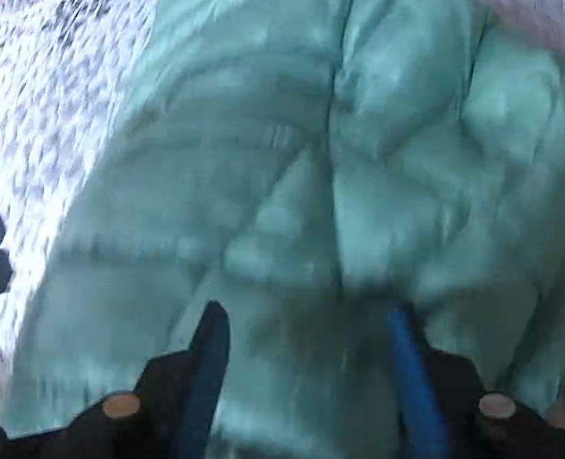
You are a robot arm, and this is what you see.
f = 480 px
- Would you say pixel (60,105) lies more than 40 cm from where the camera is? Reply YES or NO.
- YES
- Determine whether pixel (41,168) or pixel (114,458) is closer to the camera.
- pixel (114,458)
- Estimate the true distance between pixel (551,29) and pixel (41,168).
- approximately 53.3 cm
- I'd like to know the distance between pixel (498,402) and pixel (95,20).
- approximately 70.1 cm
